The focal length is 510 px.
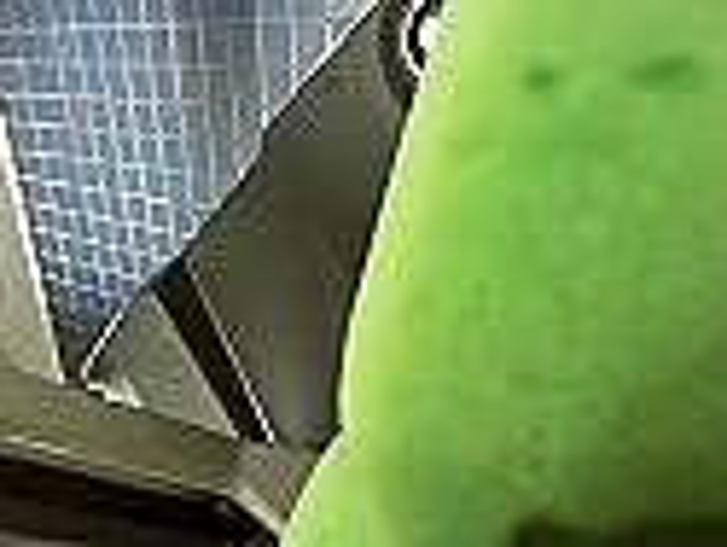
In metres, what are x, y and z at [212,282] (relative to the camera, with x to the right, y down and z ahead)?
(-0.150, 0.009, 0.510)

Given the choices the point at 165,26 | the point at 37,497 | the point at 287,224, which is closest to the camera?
the point at 37,497

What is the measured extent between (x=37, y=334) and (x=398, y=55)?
116.1cm

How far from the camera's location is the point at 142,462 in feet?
0.883

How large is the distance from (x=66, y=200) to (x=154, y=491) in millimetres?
874

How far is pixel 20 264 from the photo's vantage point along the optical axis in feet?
3.572

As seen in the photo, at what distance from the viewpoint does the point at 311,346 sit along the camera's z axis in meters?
0.462

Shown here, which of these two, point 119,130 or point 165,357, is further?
point 119,130

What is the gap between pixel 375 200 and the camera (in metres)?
0.349

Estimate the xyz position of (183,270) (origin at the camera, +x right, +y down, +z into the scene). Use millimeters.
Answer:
(-185, -3, 527)

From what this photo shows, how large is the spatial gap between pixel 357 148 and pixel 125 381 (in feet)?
1.356

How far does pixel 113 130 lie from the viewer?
0.858 meters

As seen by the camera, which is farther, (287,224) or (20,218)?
(20,218)

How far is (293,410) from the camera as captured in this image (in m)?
0.497

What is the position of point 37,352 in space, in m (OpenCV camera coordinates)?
(-0.735, 0.178, 1.159)

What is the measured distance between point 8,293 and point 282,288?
3.007 ft

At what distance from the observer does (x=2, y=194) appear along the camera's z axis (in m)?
1.032

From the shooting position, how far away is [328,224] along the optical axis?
1.269ft

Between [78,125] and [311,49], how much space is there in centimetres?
49.9

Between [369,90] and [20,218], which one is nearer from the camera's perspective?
[369,90]

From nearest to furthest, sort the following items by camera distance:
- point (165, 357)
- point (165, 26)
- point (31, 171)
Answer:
point (165, 357) < point (165, 26) < point (31, 171)

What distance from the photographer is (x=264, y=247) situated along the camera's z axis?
457mm

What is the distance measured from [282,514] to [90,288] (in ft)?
2.998
